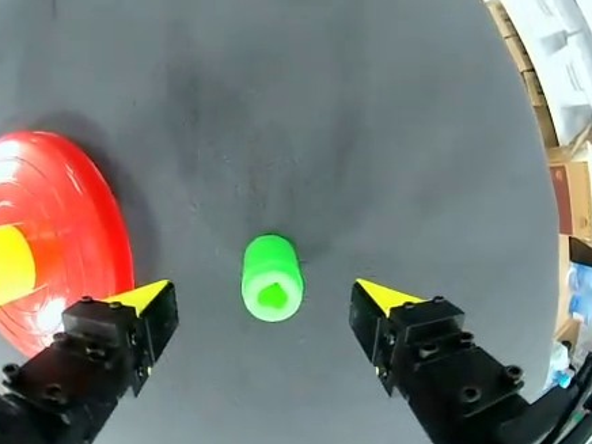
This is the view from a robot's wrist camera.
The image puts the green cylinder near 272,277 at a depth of 11 cm.
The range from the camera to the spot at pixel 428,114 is 16 cm.
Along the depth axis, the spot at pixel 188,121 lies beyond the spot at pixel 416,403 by 9 cm.
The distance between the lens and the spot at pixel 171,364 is 17 cm.
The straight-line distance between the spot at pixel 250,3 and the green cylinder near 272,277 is 16 cm.
